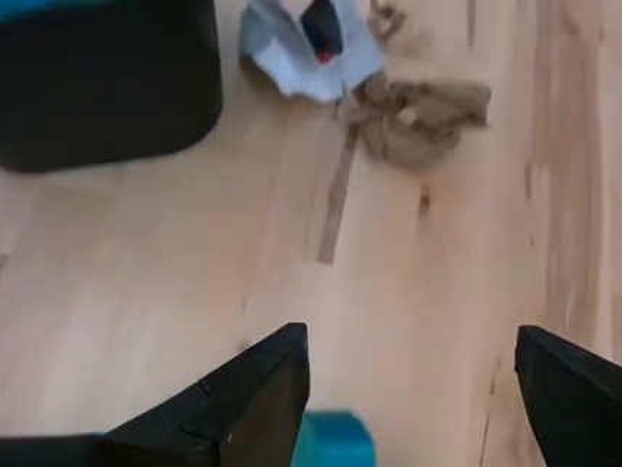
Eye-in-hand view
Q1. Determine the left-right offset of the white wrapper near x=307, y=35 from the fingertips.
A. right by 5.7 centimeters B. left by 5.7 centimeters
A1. B

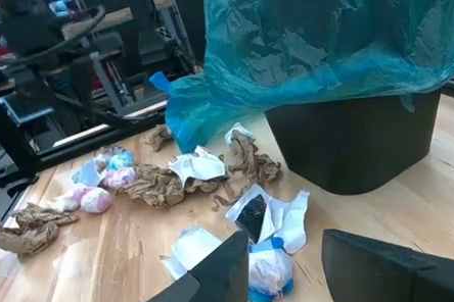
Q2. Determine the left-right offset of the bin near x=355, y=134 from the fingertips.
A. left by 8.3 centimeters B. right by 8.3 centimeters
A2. B

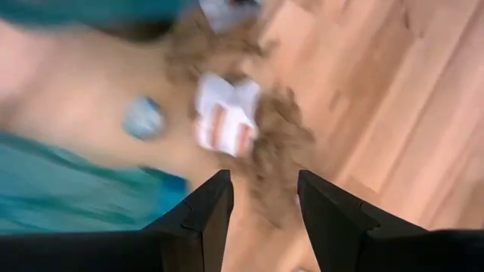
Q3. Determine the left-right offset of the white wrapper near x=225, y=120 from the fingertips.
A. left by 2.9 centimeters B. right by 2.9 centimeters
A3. A

